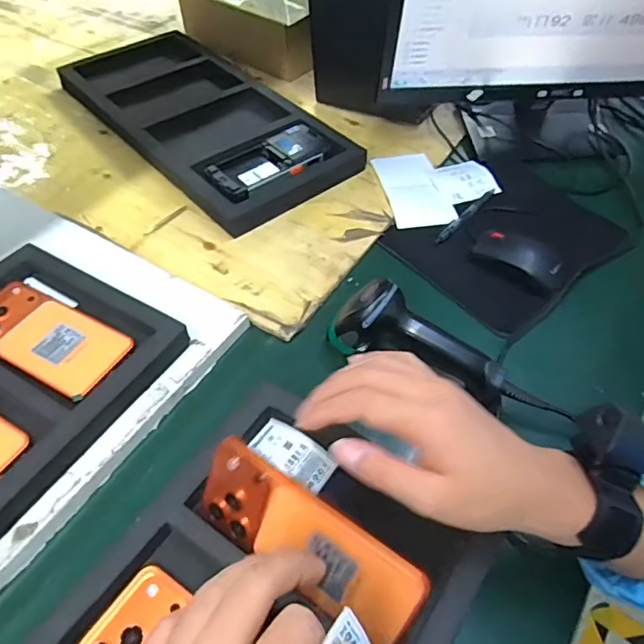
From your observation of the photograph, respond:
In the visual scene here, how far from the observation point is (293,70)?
85.9 cm

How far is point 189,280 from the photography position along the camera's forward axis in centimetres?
58.4

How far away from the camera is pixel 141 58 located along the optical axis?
0.845 metres

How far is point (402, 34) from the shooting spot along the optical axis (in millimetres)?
630

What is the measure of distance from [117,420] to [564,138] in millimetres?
751

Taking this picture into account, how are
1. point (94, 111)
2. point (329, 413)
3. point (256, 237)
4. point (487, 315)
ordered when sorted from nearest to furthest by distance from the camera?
point (329, 413) < point (487, 315) < point (256, 237) < point (94, 111)

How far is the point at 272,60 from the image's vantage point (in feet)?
2.848

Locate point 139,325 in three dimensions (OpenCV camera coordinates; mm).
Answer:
(-173, 3, 501)

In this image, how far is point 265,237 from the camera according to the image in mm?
633

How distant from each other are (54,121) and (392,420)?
2.418ft

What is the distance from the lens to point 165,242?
0.624m

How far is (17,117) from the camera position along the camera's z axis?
2.599 feet

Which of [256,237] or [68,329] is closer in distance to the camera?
[68,329]

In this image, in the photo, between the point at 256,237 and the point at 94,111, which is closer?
the point at 256,237

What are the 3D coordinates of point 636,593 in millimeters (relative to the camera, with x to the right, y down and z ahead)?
(206, 178, 340)

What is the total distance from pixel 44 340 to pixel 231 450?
24.7cm

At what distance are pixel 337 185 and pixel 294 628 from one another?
0.560 meters

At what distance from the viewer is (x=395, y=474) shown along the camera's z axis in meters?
0.308

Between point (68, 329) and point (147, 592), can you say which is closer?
point (147, 592)

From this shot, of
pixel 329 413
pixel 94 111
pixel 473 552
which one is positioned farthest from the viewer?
pixel 94 111

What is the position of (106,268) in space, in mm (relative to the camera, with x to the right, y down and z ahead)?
(-233, -57, 572)

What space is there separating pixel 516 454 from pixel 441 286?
29.7 centimetres

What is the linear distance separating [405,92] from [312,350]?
1.339 feet
